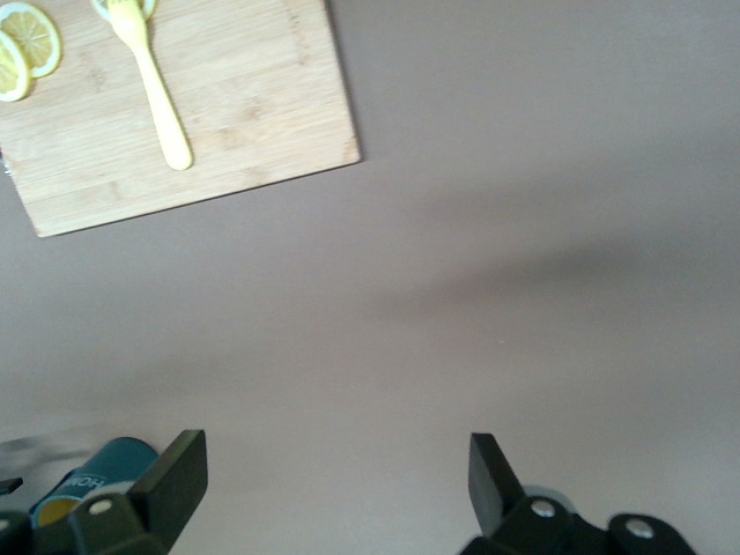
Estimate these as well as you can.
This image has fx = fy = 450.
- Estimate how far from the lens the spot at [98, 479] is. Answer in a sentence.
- As far as I can tell, the spot at [98, 479] is 0.457 metres from the camera.
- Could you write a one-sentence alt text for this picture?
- A robot gripper reaches over a grey surface with a wooden board holding a fork and lemon slices, and a teal cylindrical object near the left jaw.
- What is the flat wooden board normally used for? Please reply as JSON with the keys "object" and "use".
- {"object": "wooden cutting board", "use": "chopping and preparing food"}
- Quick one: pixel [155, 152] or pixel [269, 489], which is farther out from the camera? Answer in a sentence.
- Comparing how far pixel [269, 489] and pixel [155, 152] are from the camera, the farther is pixel [269, 489].
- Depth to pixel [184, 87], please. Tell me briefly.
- Along the camera's viewing axis, pixel [184, 87] is 0.393 metres out.
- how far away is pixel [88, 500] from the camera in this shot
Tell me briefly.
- Pixel [88, 500] lies at roughly 0.104 metres from the camera.
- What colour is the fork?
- Pale yellow
